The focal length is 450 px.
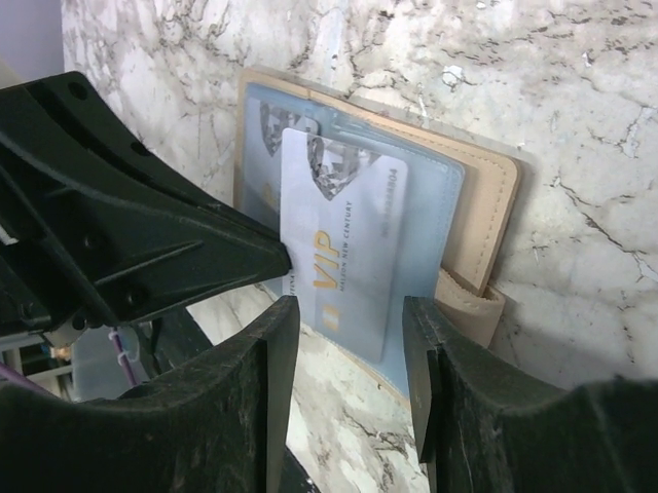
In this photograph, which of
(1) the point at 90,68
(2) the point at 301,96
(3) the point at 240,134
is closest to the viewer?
(2) the point at 301,96

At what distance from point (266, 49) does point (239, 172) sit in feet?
0.202

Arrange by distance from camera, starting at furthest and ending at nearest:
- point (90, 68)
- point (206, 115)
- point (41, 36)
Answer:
point (41, 36), point (90, 68), point (206, 115)

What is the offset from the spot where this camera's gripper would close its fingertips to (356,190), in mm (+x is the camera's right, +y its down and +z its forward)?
(2, -39, 5)

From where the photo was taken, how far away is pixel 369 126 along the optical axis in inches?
6.38

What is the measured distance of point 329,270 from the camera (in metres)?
0.178

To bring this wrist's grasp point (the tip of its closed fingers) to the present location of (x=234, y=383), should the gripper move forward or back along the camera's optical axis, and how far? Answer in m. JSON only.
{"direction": "back", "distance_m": 0.068}

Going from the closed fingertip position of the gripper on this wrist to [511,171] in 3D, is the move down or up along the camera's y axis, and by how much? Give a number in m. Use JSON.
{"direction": "up", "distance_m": 0.041}

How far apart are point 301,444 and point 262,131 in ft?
0.546

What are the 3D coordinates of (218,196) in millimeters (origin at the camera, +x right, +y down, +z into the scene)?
(-68, -31, 285)

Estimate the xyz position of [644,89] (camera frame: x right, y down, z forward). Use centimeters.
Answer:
(7.4, -3.7, 9.8)

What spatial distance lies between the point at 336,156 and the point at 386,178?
22mm

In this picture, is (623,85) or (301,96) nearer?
(623,85)

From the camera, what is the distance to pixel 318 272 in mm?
183

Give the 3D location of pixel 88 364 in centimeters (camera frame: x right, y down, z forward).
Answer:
(-37.1, 18.3, 72.5)

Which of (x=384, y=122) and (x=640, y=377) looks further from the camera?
(x=384, y=122)

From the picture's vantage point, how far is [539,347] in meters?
0.127

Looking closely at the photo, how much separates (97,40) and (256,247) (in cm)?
38.1

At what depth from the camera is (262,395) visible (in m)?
0.099

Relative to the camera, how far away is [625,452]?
2.9cm

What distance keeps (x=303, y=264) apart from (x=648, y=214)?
124 mm

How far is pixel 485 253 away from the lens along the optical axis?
13.0 cm

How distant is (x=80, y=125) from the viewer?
186 mm

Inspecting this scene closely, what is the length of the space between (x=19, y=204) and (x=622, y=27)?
20.3 cm

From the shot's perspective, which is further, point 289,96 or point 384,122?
point 289,96

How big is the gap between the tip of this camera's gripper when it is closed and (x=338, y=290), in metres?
0.029

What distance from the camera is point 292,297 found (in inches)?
5.68
